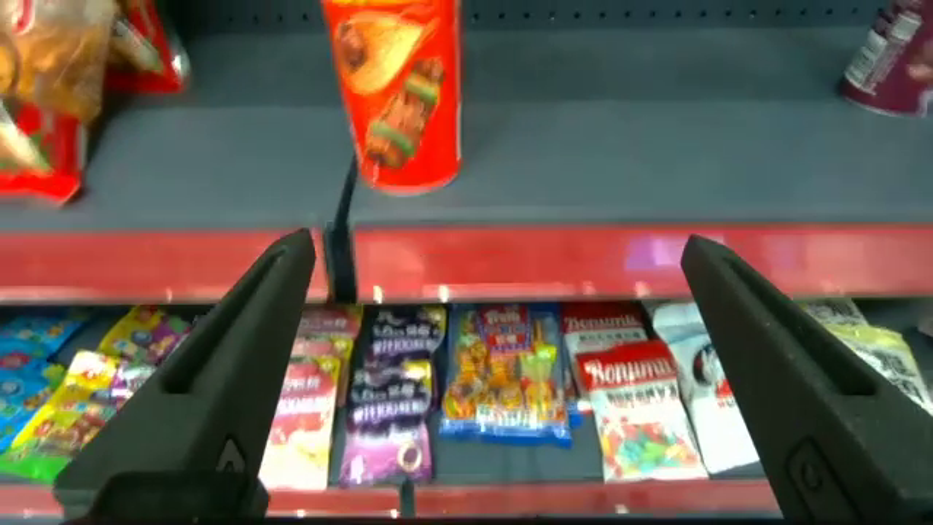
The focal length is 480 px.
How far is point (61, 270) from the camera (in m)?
0.277
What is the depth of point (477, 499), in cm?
57.1
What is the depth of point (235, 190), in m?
0.290
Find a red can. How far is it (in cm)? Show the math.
Pixel: (397, 95)
Endpoints: (343, 96), (459, 96)
Apparent size = 459 - 343 = 116 px
Real size ≈ 6.1 cm
Depth = focal length * real size / apparent size = 480 * 6.1 / 116 = 25.2 cm
